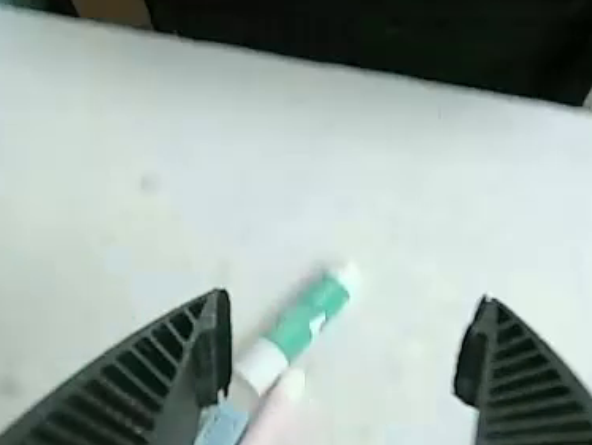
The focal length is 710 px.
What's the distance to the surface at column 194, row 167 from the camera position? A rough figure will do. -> 43 cm
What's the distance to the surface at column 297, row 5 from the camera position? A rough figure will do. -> 60 cm
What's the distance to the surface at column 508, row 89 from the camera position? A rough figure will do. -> 63 cm
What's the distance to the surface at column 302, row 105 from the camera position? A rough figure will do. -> 46 cm
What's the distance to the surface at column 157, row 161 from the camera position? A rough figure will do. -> 43 cm
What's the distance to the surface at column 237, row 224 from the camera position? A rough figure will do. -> 41 cm
